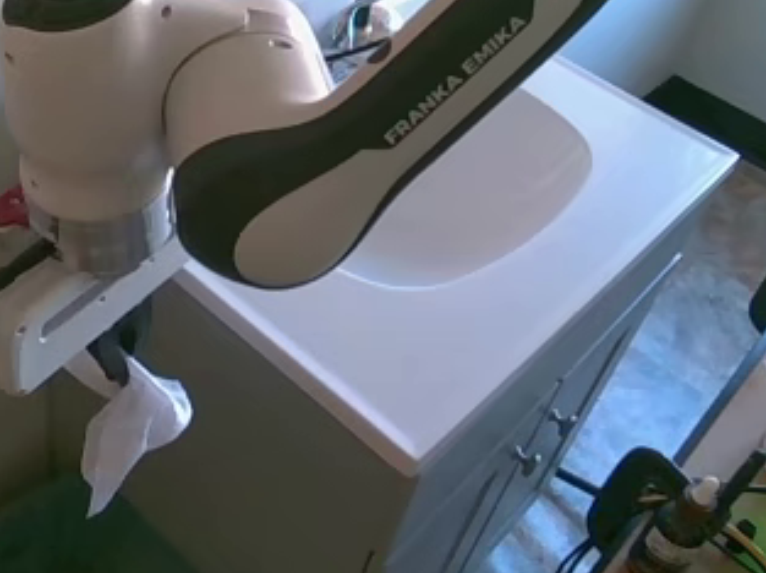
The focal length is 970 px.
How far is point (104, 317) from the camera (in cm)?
63.9
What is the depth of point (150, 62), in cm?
49.6
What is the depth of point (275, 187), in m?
0.452
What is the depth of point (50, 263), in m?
0.586
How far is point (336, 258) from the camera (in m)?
0.491
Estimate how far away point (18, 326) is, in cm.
57.0
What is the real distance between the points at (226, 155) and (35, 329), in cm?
19.8
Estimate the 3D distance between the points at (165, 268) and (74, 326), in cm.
8.1
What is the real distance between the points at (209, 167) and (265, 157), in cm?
3.1
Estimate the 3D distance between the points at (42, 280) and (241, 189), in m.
0.182
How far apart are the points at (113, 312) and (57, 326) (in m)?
0.051
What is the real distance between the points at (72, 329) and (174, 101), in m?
0.182
